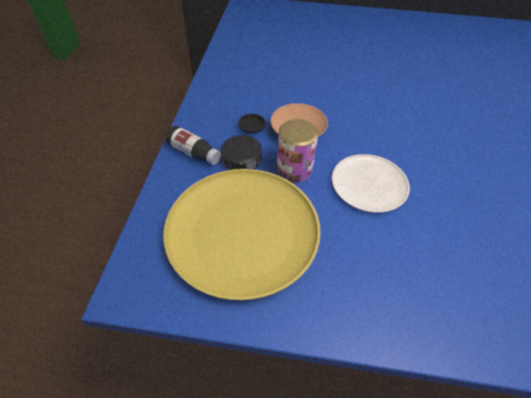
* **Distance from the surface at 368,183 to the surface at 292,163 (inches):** 6.6
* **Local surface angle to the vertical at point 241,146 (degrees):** 90
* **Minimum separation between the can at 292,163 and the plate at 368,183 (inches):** 1.7
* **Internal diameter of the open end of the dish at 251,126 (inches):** 2.3
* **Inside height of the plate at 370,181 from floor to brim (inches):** 0.3
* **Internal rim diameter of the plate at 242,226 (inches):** 10.5
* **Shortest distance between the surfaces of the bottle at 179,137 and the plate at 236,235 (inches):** 1.4
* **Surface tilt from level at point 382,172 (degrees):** 1
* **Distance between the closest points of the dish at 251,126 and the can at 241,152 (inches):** 1.3
